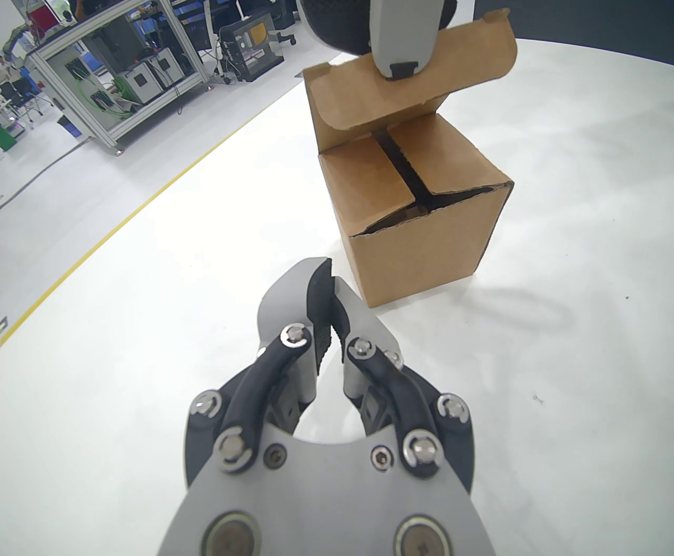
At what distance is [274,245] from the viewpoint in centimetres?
24.8

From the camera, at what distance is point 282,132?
1.182ft

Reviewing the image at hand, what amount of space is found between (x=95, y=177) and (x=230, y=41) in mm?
1728

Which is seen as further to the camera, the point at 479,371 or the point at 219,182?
the point at 219,182

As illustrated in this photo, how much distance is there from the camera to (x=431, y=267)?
0.16 meters

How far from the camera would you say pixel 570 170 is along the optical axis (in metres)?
0.21

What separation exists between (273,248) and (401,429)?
20.9cm

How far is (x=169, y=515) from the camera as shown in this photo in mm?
145

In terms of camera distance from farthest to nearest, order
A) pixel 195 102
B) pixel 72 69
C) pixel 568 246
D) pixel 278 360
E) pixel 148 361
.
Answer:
pixel 195 102, pixel 72 69, pixel 148 361, pixel 568 246, pixel 278 360

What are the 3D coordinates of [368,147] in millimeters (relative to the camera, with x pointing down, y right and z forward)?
(-78, 23, 145)

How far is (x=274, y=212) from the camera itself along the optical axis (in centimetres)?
27.4

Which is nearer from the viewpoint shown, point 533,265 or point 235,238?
point 533,265

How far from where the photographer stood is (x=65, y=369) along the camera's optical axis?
23.1cm

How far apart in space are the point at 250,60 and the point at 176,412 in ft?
10.20

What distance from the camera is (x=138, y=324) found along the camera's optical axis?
23.8 cm

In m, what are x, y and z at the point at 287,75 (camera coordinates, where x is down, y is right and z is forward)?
(-1.889, -0.377, 2.228)

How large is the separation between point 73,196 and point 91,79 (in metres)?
1.01

